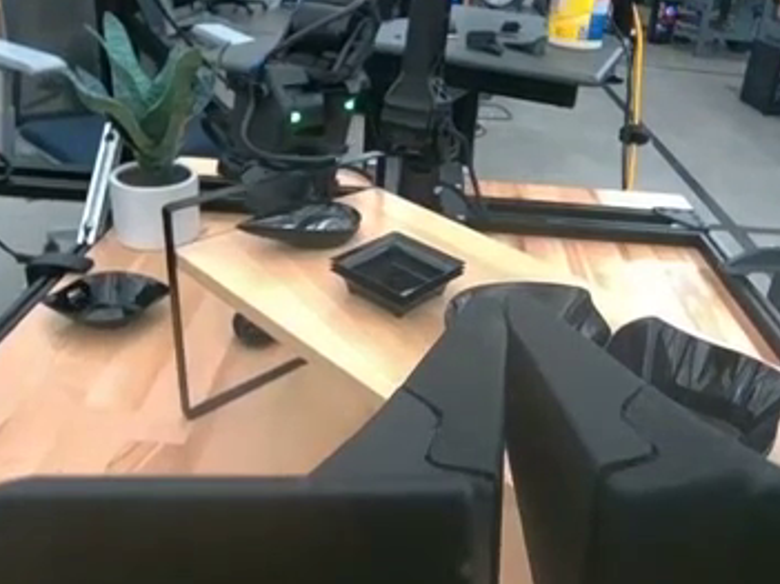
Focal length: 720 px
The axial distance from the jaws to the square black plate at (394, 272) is 31.6 centimetres.
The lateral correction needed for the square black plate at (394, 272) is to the left.
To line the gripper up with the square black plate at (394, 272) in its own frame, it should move 3.8 centimetres left and 14.6 centimetres down.
